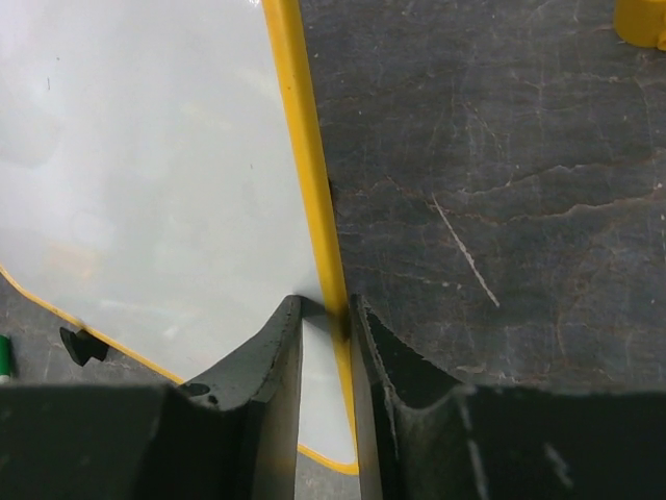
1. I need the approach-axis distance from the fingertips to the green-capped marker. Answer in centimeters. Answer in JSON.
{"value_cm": 10.4}
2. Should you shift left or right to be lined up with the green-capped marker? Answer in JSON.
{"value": "left"}
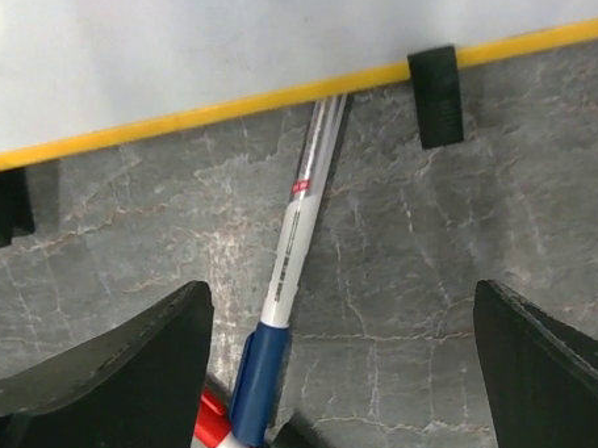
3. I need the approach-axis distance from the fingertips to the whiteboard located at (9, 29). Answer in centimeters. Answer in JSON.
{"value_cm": 4.9}
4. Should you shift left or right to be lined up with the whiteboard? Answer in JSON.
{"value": "left"}
